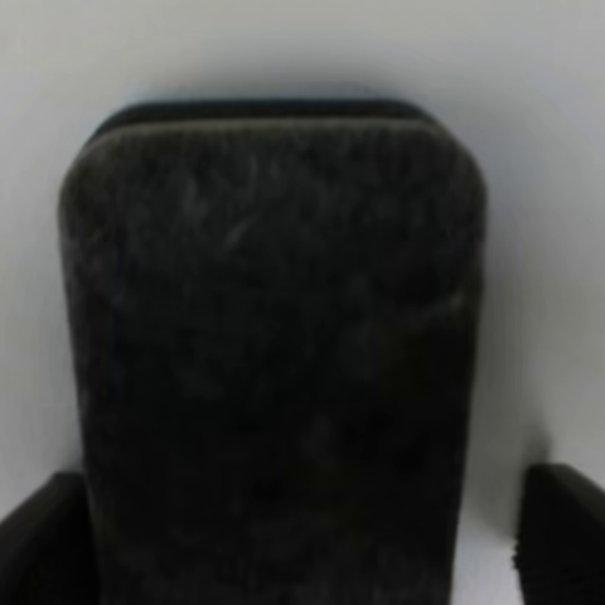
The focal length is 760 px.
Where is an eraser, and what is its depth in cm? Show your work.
Location: (271, 377)
Endpoints: (73, 352), (475, 352)
Size in pixels = 475 - 73 = 402 px
Real size ~ 4.9 cm
Depth = focal length * real size / size in pixels = 760 * 4.9 / 402 = 9.3 cm
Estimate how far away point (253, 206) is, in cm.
8.5
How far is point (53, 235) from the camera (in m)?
0.105
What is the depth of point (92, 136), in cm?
9.9
